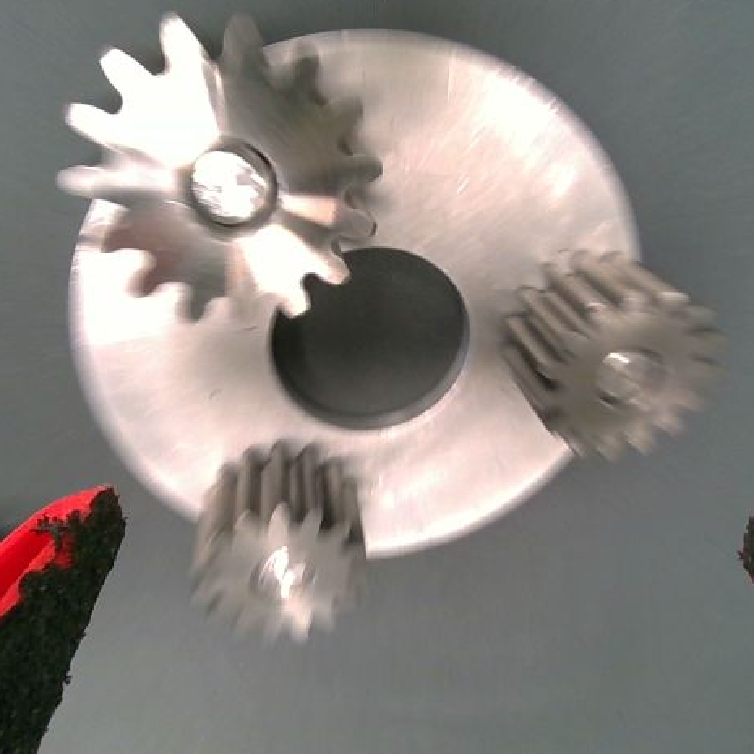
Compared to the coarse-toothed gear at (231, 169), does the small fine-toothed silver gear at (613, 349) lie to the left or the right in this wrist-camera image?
Right
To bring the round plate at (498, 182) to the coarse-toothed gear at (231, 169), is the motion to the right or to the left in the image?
Left
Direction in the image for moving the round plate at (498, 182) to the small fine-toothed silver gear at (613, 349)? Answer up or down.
Down
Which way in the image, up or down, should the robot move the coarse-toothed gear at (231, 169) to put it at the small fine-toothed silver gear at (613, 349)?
Down
